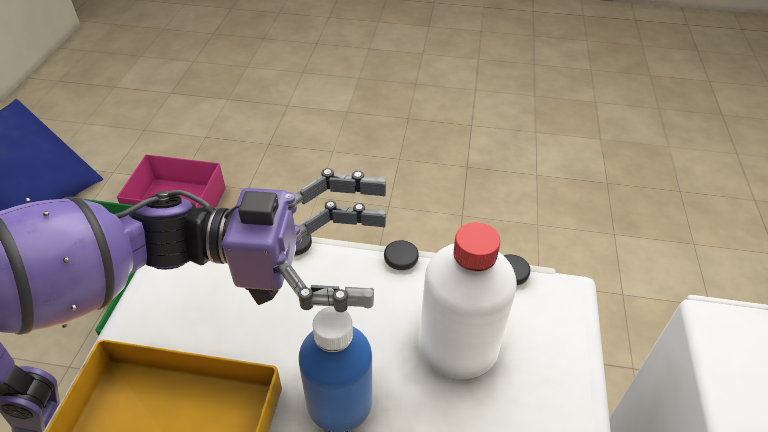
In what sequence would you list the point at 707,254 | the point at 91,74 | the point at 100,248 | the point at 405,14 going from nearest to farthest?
the point at 100,248 → the point at 707,254 → the point at 91,74 → the point at 405,14

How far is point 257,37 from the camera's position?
3.382 meters

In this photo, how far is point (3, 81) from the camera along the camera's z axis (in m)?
2.928

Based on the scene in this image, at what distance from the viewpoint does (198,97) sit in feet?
9.754

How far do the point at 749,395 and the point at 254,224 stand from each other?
0.686m

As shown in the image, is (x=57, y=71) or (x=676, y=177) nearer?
(x=676, y=177)

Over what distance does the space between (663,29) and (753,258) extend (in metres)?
1.754

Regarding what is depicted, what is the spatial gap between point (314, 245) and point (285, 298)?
0.109 meters

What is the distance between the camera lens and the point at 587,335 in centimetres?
83.9

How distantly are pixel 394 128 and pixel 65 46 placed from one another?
1.933 m

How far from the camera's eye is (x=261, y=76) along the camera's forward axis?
10.198 feet

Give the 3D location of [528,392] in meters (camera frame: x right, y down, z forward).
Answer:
(0.188, 0.229, 0.778)

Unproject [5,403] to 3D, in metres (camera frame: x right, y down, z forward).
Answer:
(-0.820, 0.406, 1.298)

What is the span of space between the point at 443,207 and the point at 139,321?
1.721 metres

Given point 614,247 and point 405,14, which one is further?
point 405,14

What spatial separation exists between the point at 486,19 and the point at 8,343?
289.9 cm

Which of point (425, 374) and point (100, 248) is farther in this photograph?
point (425, 374)

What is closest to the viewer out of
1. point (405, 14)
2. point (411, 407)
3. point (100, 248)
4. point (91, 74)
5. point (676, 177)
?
point (100, 248)

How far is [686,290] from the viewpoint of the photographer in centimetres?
217.1

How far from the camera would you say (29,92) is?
9.803ft

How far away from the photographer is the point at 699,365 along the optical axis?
83.5 centimetres

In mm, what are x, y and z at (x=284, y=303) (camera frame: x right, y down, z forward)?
(-145, 127, 872)

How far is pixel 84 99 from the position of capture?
295.2 cm
